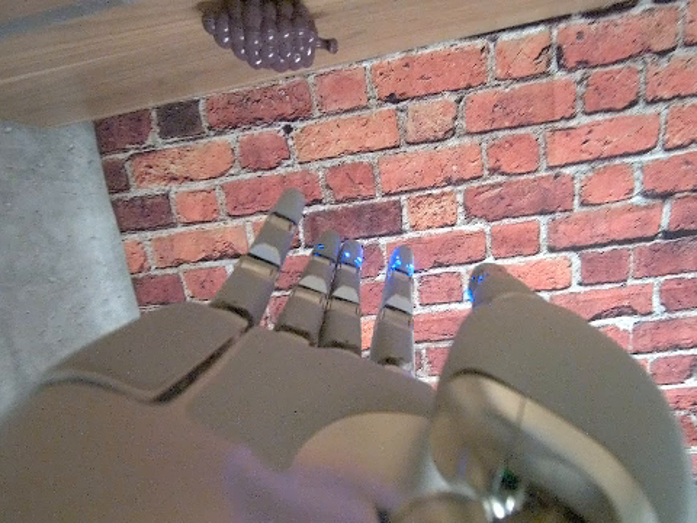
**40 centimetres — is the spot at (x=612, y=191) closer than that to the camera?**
no

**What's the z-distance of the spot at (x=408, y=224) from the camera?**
58.1 centimetres

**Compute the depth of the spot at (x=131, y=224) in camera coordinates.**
65.5 centimetres

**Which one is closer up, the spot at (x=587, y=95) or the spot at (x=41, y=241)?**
the spot at (x=587, y=95)

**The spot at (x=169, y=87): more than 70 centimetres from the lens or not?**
no

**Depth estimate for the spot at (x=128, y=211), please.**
65.1 centimetres

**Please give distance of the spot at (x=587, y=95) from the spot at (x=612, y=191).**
15.3 centimetres

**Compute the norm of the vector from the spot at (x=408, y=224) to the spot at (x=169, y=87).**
43.6 centimetres

